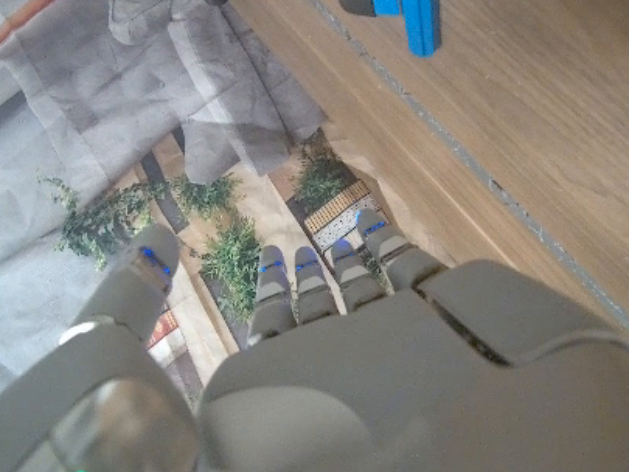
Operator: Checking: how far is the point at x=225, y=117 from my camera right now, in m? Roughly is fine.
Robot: 0.67m
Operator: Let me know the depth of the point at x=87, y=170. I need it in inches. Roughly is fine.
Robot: 27in
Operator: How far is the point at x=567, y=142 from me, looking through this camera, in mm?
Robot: 202mm
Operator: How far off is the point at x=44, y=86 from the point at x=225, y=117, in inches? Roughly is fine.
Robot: 16in
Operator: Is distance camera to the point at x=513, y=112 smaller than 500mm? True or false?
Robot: true
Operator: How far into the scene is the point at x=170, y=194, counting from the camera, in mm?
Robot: 613mm
